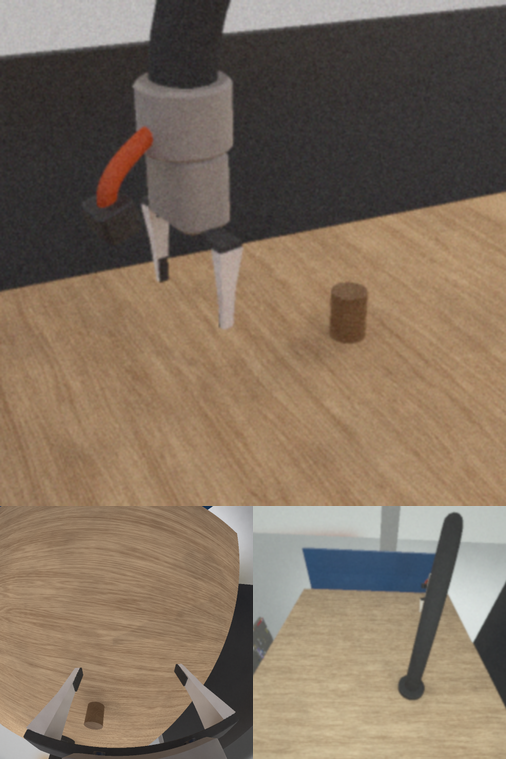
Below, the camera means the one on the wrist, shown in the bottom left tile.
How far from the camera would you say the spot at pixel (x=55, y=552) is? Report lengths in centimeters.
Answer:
About 9.8 centimeters.
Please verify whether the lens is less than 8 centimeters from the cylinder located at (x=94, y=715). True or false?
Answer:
False.
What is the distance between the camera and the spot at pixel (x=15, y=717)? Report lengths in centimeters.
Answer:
About 21.0 centimeters.
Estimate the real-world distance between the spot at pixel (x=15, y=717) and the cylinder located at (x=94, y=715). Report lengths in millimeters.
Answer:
About 391 millimeters.
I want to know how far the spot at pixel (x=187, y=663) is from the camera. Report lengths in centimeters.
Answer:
About 16.3 centimeters.
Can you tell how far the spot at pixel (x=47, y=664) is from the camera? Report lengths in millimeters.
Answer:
About 144 millimeters.
